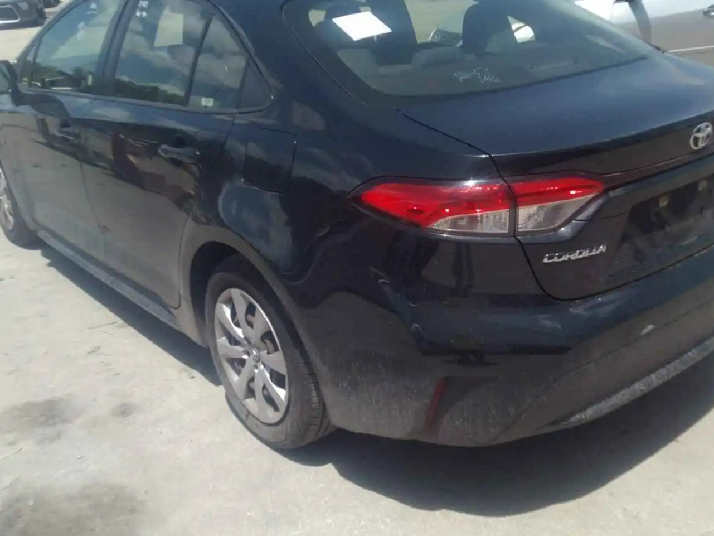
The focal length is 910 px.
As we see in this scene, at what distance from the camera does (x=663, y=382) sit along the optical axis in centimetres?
310

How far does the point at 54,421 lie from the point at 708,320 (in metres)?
2.71

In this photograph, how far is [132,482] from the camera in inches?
138

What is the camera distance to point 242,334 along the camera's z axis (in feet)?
11.6

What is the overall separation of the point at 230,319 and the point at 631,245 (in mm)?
1579

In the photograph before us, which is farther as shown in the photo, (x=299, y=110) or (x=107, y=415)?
(x=107, y=415)

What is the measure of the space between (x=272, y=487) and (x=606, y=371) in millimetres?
1324

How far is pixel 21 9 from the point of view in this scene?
73.5 ft

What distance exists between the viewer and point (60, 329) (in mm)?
4899

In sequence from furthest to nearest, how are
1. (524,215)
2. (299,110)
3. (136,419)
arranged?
(136,419) → (299,110) → (524,215)

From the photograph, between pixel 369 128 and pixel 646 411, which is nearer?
pixel 369 128

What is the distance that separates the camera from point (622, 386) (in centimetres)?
291

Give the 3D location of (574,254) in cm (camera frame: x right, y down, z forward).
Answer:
(65, -4, 267)

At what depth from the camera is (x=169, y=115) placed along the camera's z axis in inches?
145

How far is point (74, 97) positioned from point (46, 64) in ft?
2.02

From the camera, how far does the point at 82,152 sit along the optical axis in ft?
14.4

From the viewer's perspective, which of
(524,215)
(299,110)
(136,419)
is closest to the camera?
(524,215)

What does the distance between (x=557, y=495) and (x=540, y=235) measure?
1.05 metres

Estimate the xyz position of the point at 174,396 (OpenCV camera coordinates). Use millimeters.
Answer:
(-804, 568, 4103)

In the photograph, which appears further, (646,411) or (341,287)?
(646,411)

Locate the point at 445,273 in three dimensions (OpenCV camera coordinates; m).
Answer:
(0.26, 0.02, 2.65)

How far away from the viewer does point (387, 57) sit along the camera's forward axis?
129 inches

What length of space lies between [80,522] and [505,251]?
1.83 m
